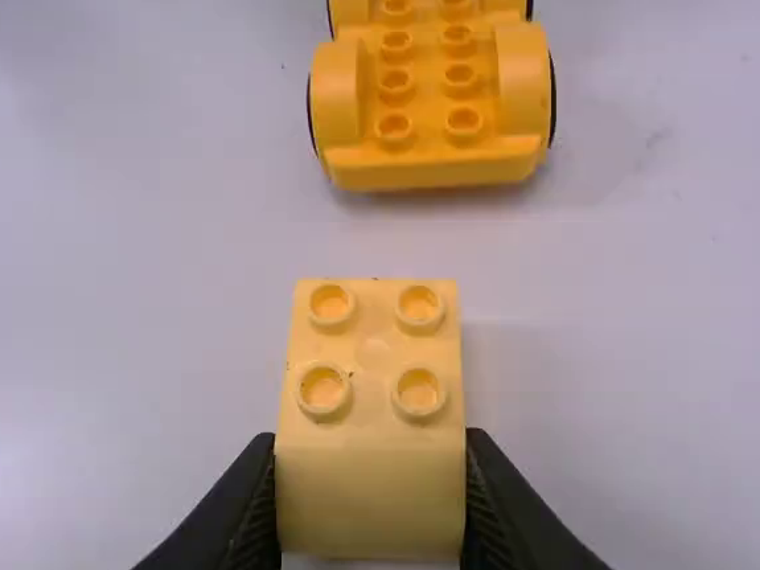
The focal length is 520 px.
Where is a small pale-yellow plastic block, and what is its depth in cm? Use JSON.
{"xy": [369, 446], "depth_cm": 8.7}
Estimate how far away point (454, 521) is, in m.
0.086
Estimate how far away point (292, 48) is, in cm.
18.3
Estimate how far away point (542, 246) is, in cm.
12.7
